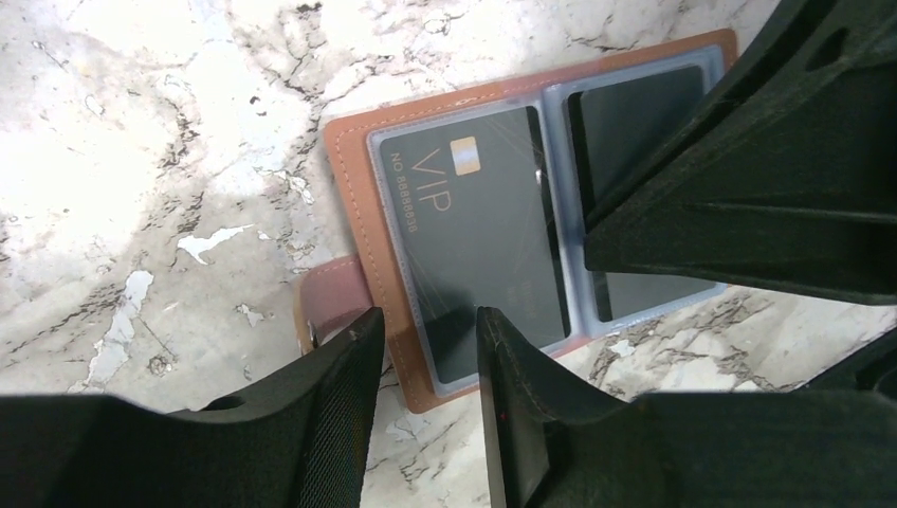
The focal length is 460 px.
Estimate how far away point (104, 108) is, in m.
0.122
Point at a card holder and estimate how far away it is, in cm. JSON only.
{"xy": [465, 166], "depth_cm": 15.1}
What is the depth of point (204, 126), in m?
0.130
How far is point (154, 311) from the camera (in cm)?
13.5
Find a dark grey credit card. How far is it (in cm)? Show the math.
Pixel: (472, 212)
Opposite edges: (405, 259), (555, 232)
Size in the image = √((555 - 405)² + (259 - 232)²) = 152 px
True size ≈ 5.4 cm
Depth = focal length · true size / size in the image = 460 · 5.4 / 152 = 16.3 cm
